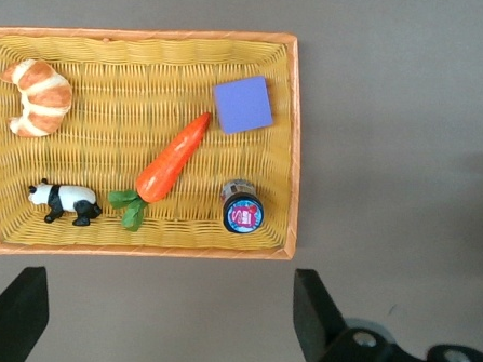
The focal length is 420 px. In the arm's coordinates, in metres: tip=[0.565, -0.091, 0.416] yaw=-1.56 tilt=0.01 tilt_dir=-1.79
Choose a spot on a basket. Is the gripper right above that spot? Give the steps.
Basket: at (142, 84)
Spot straight below the gripper: (187, 156)
Gap right in the picture ~ -0.060 m
Gap up in the picture ~ 0.096 m
Picture right, in the arm's axes = (cos(yaw), sin(yaw)) = (cos(-1.56), sin(-1.56)) = (0.011, -1.000)
Picture up, in the arm's axes = (-sin(yaw), cos(yaw)) = (1.000, 0.011)
Move = gap right * picture right + gap up * picture up = -0.060 * (0.011, -1.000) + 0.096 * (1.000, 0.011) = (0.095, 0.061) m
Target = tip + move = (0.565, -0.091) + (0.095, 0.061) = (0.660, -0.030) m
Length of the move = sqrt(0.095**2 + 0.061**2) = 0.113 m
Lined up (within 0.02 m)? 0.113 >= 0.02, so no
